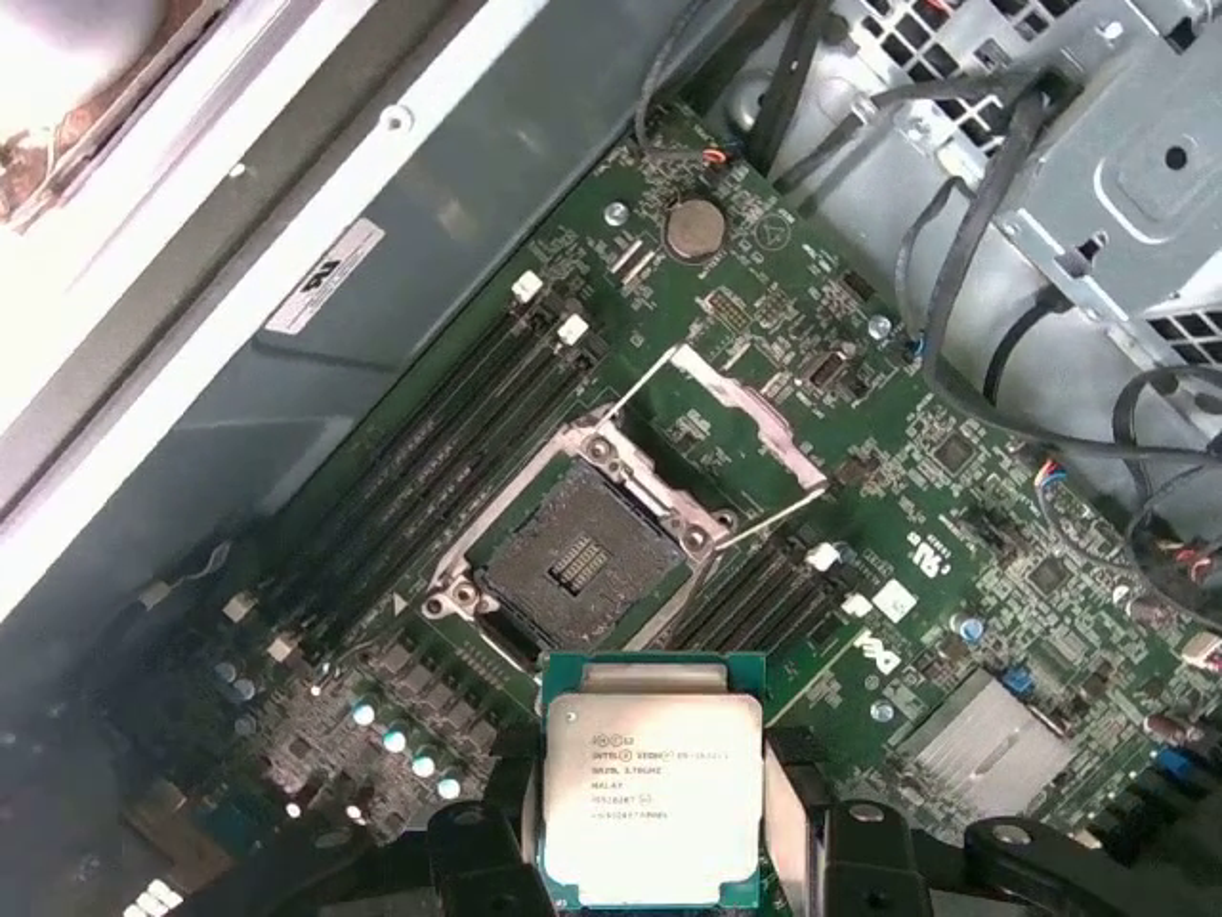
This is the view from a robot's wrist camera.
**If you convert top-origin pixel y to y-up coordinates using y' = height - y, which has the smaller y', the open socket or the cpu?**
the cpu

**If you pan a magnifier upward starting at the photo's bottom edge, which of the open socket or the cpu does it pass over first?**
the cpu

